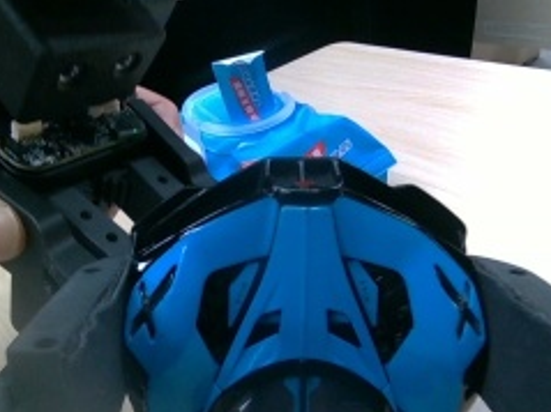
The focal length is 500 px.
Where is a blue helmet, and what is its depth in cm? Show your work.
Pixel: (305, 318)
Edge pixels: (127, 346), (482, 346)
Size in pixels = 482 − 127 = 355 px
True size ≈ 5.6 cm
Depth = focal length × true size ÷ size in pixels = 500 × 5.6 ÷ 355 = 7.9 cm
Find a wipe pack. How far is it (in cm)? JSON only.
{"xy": [247, 125], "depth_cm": 36.1}
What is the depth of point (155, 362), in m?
0.078
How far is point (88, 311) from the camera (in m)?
0.071
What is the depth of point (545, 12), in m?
1.857
